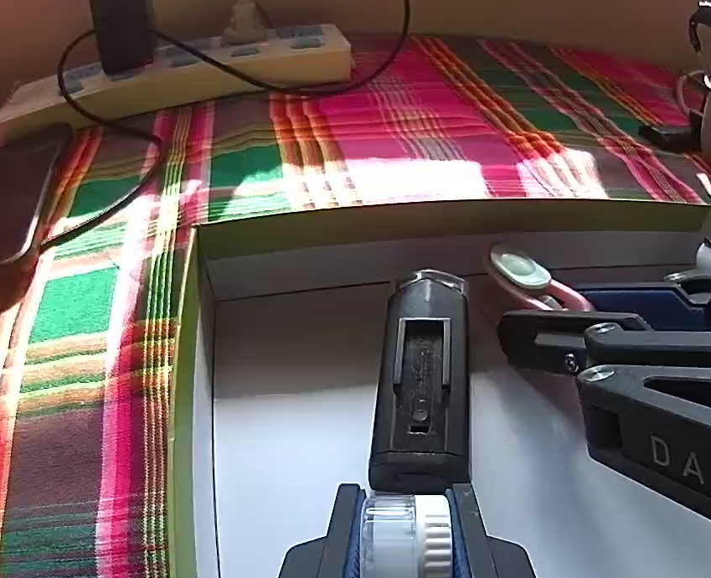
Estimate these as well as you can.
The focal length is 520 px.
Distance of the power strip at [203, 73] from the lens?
12.3in from the camera.
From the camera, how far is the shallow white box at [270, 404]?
I'd say 6.0in.
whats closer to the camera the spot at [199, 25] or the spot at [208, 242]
That's the spot at [208, 242].
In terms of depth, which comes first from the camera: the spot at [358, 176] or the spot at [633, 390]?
That's the spot at [633, 390].
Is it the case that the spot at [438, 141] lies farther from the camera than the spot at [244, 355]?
Yes.
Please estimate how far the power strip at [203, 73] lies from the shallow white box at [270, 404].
9.9in or so.
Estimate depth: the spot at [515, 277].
I'd estimate 6.2in.
